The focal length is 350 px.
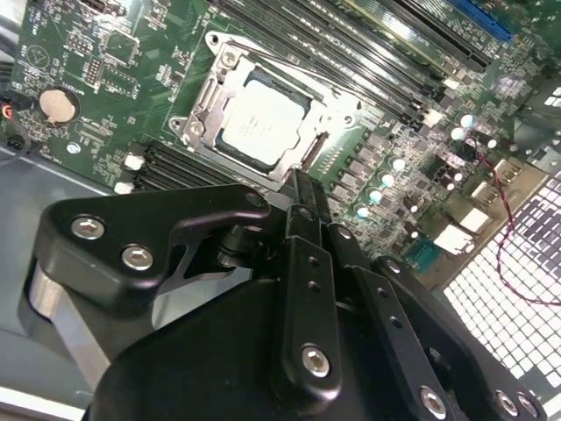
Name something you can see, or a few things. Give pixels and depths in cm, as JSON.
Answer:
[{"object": "cpu", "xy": [259, 123], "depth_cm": 21.6}]

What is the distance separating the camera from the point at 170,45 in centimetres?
20.1

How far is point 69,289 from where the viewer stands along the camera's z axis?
68mm

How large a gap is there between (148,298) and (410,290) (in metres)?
0.08

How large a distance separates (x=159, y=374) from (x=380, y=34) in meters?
0.21

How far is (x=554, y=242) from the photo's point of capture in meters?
0.19

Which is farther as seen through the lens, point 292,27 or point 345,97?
point 345,97

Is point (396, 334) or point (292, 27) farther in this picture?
point (292, 27)

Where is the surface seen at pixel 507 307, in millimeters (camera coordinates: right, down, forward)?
(132, 57, 199)

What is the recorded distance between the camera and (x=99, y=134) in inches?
8.80

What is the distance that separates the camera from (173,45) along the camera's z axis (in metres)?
0.20

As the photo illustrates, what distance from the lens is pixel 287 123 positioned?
0.712 ft

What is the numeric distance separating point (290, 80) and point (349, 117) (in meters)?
0.04

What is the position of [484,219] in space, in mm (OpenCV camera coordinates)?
(138, 7, 231)

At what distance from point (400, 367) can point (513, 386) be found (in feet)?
0.12

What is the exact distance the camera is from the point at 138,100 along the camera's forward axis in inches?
8.46

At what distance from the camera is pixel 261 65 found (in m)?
0.20

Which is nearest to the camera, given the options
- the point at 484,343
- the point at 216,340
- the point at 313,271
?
the point at 216,340
